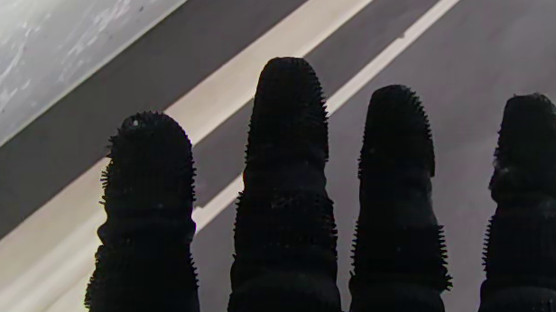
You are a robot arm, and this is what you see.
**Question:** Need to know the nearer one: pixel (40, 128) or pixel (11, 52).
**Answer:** pixel (11, 52)

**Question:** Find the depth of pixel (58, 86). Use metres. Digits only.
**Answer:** 0.421

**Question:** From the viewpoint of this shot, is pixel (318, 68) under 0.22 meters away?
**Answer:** No.

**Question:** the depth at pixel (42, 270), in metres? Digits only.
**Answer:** 0.447

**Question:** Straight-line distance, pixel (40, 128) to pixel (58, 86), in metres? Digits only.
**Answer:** 0.047

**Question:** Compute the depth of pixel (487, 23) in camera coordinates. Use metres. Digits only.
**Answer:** 0.494

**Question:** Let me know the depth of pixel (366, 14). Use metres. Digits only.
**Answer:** 0.479

